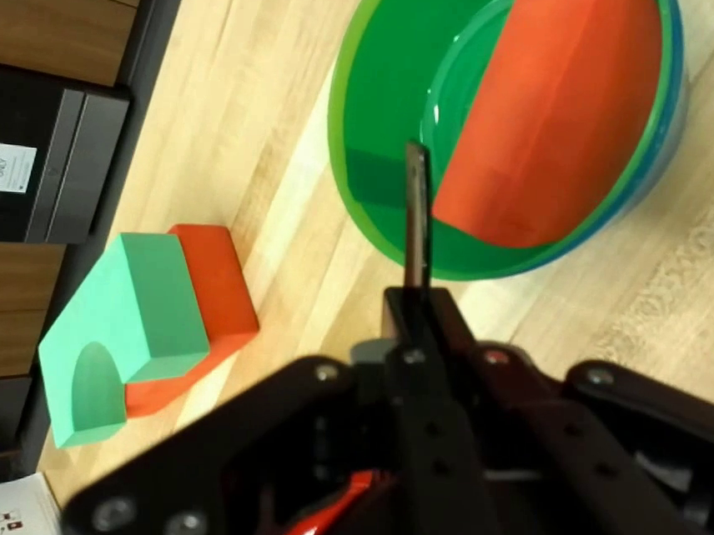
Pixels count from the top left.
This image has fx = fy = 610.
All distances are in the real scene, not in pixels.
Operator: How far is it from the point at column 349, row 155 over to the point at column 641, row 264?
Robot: 11 cm
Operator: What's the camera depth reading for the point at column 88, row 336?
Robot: 35 cm
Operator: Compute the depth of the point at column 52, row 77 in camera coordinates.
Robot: 234 cm
